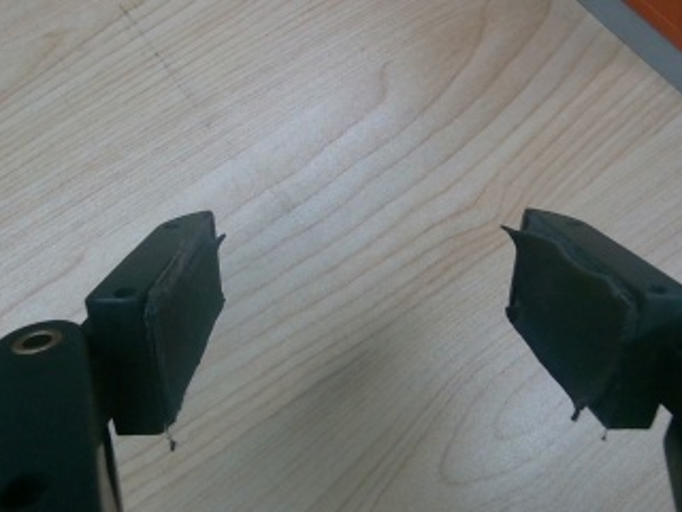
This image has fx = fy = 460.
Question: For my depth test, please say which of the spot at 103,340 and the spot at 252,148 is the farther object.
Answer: It's the spot at 252,148.

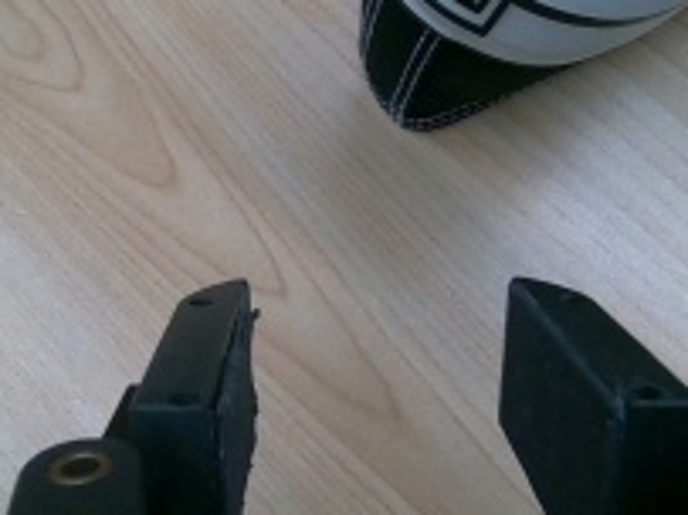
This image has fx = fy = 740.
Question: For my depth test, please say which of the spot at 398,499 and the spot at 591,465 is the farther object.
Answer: It's the spot at 398,499.

